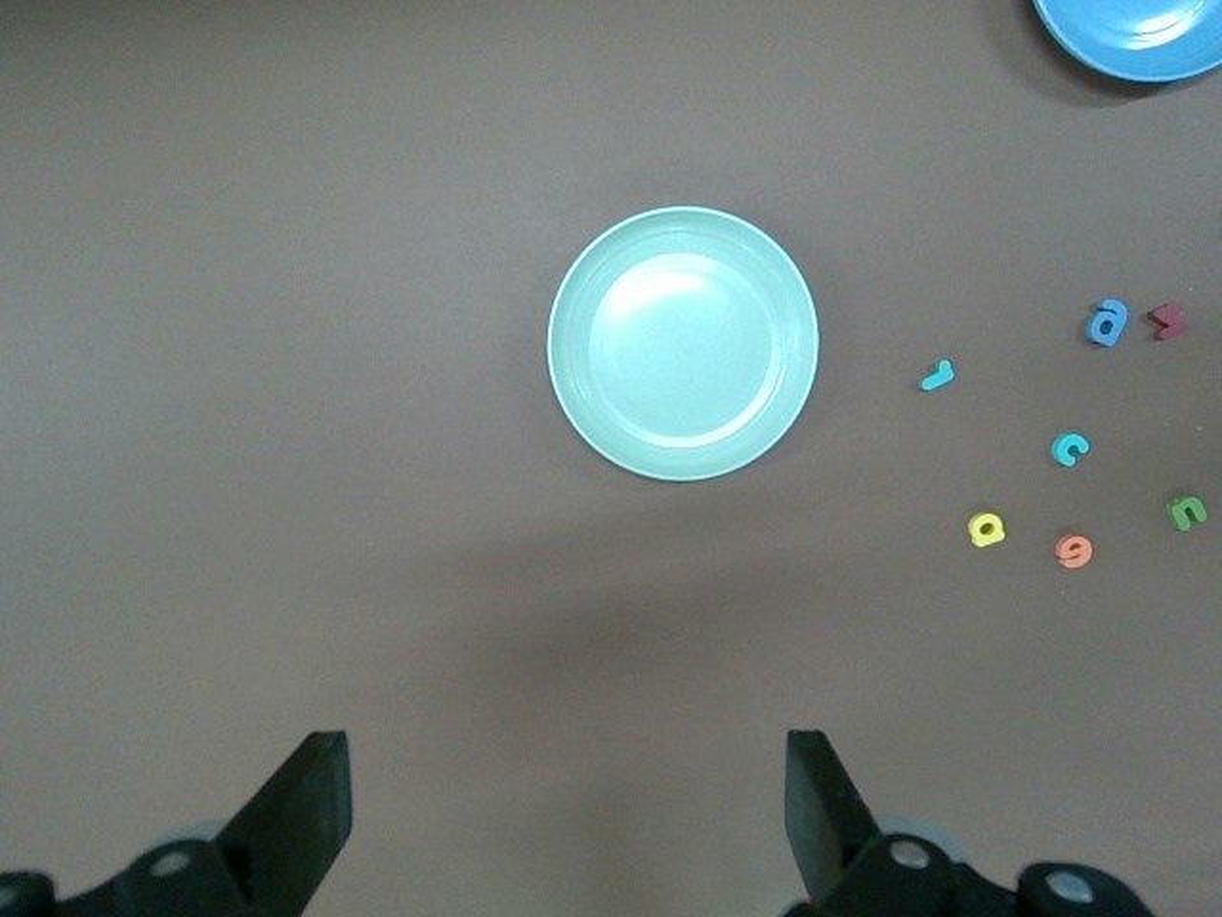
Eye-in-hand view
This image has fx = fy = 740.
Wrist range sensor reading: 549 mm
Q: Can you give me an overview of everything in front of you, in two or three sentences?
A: I'm looking down at a plain grey-brown surface with a pale turquoise plate near the centre and part of a blue dish in the top right corner. Several small colourful letter shapes are scattered on the right side. The two black fingers of my gripper show at the bottom edge.
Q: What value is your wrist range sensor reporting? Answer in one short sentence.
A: My wrist range sensor is reporting 549 mm.
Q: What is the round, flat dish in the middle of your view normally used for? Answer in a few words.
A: Serving or holding food
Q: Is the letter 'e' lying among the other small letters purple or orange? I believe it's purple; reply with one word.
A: Orange
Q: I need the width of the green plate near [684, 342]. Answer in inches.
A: 7.8 inches
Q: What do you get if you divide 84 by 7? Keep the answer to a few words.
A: It's twelve
